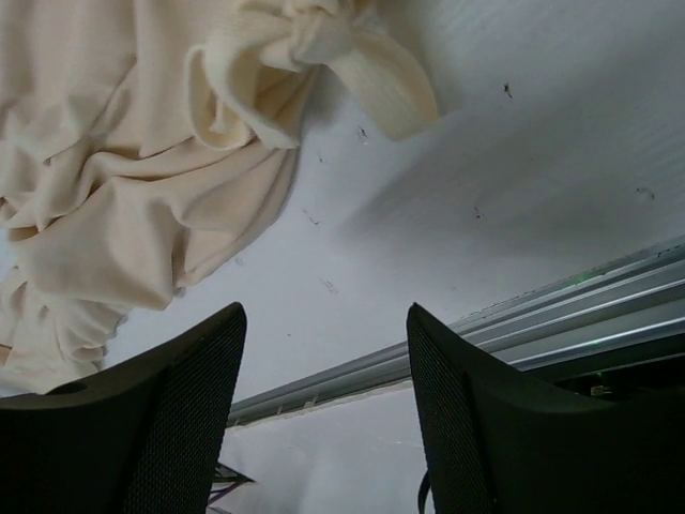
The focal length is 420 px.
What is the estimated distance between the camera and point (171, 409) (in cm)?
8.4

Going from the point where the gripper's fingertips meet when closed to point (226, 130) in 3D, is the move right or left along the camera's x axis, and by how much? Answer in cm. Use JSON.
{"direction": "left", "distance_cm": 3.3}

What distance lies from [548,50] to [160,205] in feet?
0.51

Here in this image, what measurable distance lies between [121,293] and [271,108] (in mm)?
180

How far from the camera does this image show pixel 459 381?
83mm

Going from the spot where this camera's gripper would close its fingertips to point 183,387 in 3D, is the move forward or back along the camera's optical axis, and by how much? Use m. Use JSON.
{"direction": "back", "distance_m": 0.059}

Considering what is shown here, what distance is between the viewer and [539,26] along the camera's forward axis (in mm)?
115

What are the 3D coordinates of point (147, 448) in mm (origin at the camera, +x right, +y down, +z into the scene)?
(-35, 33, 74)

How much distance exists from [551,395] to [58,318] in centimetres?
36.3

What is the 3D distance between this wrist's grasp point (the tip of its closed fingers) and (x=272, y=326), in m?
0.14

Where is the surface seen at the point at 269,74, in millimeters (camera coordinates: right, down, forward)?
(-23, -59, 129)

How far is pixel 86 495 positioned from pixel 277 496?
24.86 inches

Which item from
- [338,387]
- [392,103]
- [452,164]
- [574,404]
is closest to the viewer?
[574,404]

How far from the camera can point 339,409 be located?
33.1 centimetres

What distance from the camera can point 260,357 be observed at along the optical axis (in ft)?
1.03

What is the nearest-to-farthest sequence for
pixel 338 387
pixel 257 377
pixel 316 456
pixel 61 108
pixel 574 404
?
pixel 574 404
pixel 61 108
pixel 338 387
pixel 257 377
pixel 316 456

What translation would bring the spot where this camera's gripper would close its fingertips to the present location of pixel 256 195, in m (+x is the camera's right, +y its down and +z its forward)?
(-0.030, -0.045, 0.026)

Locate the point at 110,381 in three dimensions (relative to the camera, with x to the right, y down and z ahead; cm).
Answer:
(-4.3, 2.2, 7.8)

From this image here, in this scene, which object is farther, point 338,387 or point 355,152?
point 338,387

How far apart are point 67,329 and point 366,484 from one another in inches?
12.85

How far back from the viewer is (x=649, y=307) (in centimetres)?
18.4

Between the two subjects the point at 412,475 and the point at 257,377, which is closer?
the point at 257,377

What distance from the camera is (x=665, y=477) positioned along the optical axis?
0.04 metres

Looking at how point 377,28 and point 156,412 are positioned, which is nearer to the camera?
point 156,412

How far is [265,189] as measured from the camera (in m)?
0.17

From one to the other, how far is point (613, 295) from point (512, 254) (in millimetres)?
49

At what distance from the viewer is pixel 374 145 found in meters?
0.16
